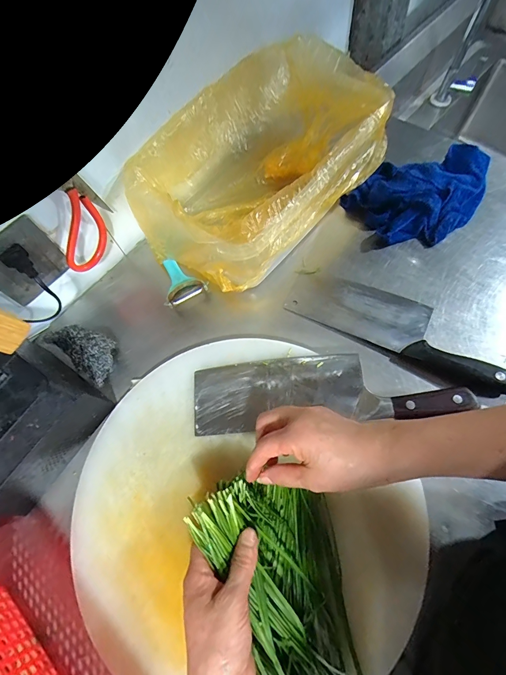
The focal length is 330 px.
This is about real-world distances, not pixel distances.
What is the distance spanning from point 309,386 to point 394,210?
28.4 cm

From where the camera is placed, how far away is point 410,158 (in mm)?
576

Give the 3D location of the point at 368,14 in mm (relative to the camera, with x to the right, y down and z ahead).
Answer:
(218, -610, 627)

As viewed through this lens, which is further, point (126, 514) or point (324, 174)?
point (324, 174)

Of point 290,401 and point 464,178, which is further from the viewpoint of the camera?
point 464,178

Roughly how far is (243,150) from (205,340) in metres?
0.299

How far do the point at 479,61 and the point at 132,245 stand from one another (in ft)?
2.662

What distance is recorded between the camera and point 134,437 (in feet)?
1.286

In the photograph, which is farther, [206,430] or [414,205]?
[414,205]

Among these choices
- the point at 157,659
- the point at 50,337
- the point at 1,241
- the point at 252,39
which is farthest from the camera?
the point at 252,39

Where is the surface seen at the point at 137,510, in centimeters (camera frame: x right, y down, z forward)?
(-12.5, 18.8, 35.9)

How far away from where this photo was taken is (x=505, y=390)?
0.375 m

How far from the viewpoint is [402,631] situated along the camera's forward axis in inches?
11.98

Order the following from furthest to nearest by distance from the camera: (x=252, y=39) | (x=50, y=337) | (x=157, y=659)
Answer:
(x=252, y=39)
(x=50, y=337)
(x=157, y=659)

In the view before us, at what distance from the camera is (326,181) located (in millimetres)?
401

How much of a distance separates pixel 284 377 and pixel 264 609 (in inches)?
8.62

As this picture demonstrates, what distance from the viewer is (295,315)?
0.455 metres

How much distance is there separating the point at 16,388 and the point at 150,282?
0.310 meters

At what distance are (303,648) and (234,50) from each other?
876mm

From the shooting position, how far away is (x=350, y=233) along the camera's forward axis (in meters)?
0.504

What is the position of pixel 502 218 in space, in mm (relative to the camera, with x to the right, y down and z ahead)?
(364, -174, 484)

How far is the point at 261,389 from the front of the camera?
15.60 inches

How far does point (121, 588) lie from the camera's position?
0.332 meters
